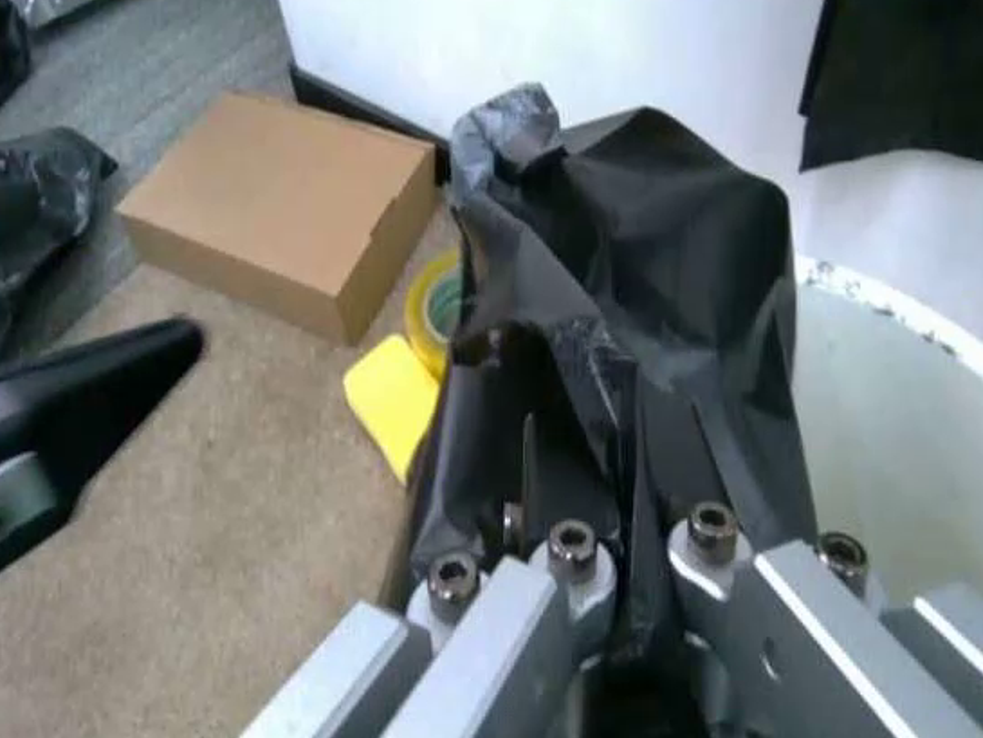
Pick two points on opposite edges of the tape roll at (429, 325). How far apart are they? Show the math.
Physical span ≈ 10.1 cm
Edges: (425, 365), (437, 256)
Span in pixels = √((437 - 425)² + (365 - 256)²) = 110 px
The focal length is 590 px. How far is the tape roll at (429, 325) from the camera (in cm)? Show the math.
Depth = focal length × physical span / span in pixels = 590 × 10.1 / 110 = 54.2 cm
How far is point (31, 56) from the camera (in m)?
0.912
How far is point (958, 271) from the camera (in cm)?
43.6
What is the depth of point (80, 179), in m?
0.714
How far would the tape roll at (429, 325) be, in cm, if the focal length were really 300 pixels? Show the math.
Depth = focal length × physical span / span in pixels = 300 × 10.1 / 110 = 27.5 cm
